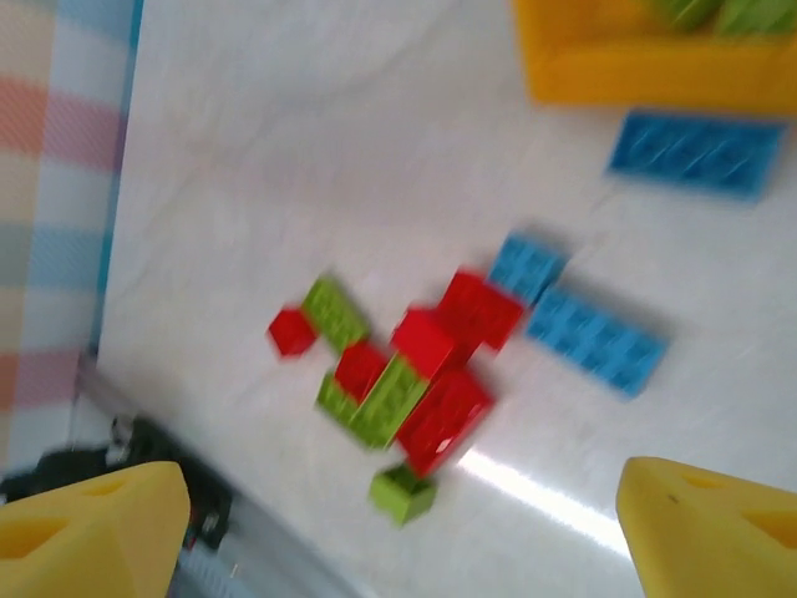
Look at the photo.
To push the light blue studded plastic brick at (527, 267) off the nearer of the photo's left and right edges, which side of it do I poke, right or left? -> left
In an unmirrored copy of the camera image, which side of the light blue studded plastic brick at (527, 267) would the green brick at (405, 497) appear on: right or left? -> left
If the photo were read like a map with north at the top, which of the red block at (455, 404) or the light blue studded plastic brick at (527, 267) would be further north? -> the light blue studded plastic brick
